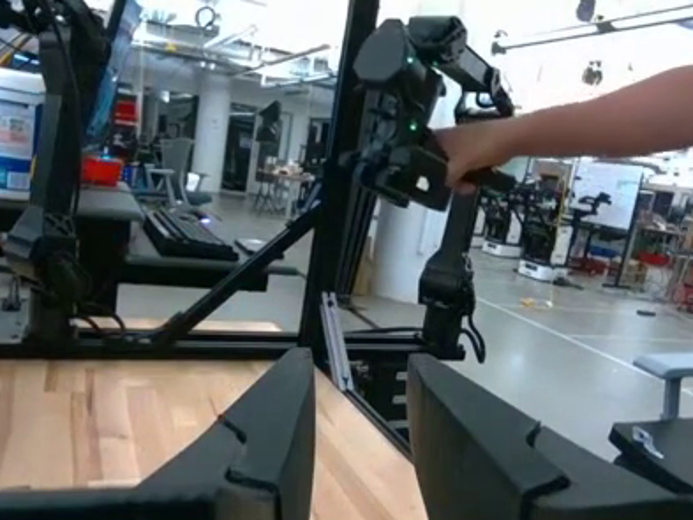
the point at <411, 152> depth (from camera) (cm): 62.0
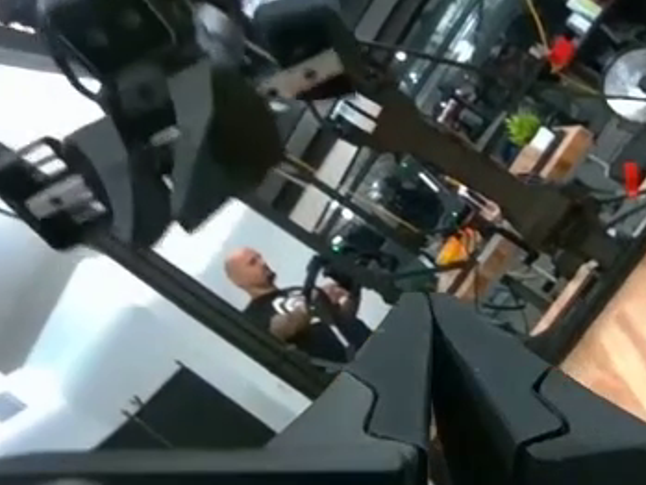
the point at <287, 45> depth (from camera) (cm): 28.8
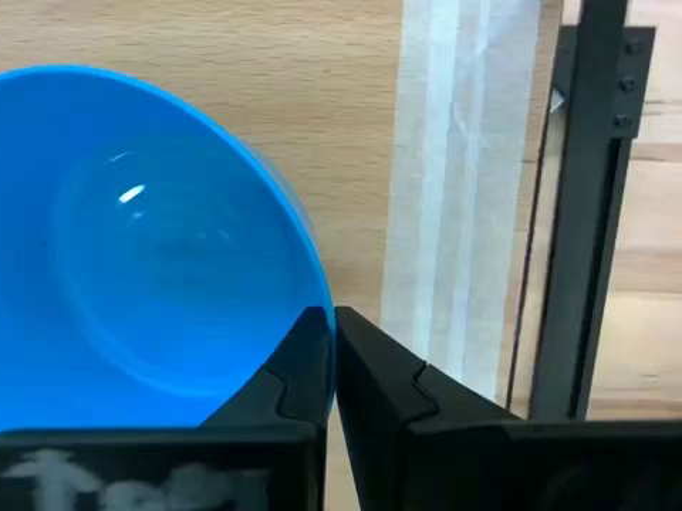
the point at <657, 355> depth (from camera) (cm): 33.6
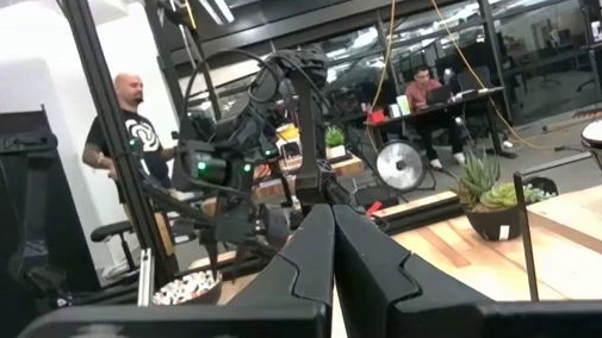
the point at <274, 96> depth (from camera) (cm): 69.7
